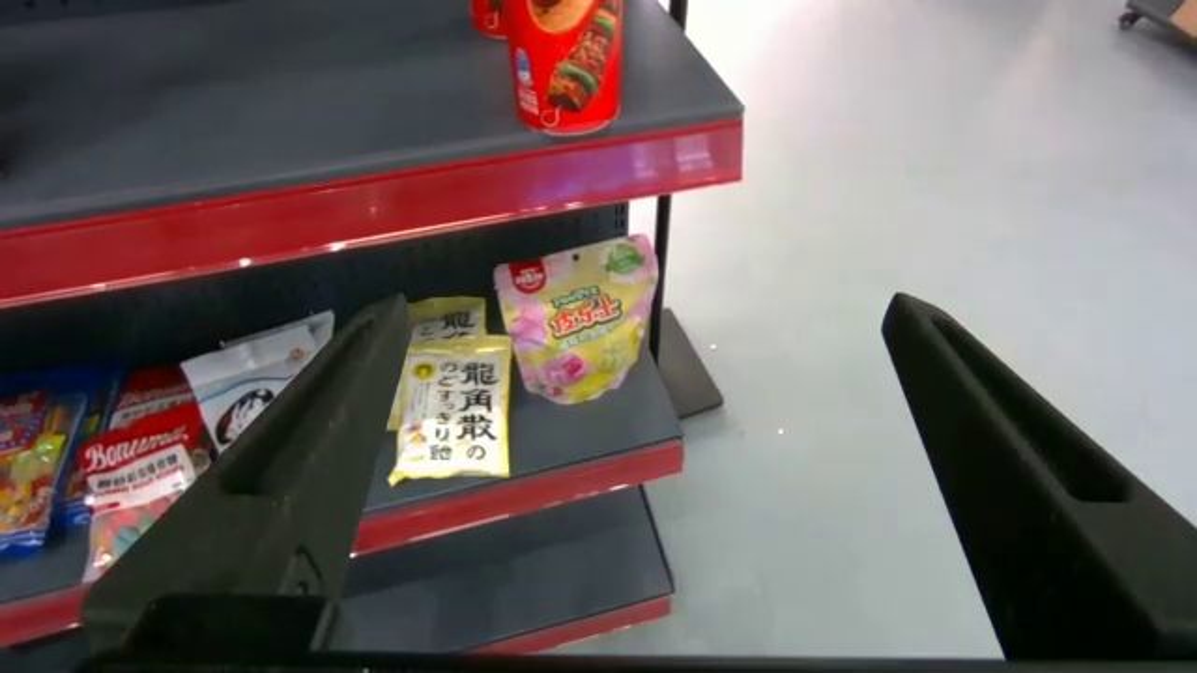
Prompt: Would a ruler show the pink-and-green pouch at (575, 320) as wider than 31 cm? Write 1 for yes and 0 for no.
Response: 0

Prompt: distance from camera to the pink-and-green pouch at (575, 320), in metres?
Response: About 0.674 m

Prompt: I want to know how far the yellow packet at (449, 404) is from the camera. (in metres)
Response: About 0.728 m

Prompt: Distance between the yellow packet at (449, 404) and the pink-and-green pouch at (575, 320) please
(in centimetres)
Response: About 18.7 cm

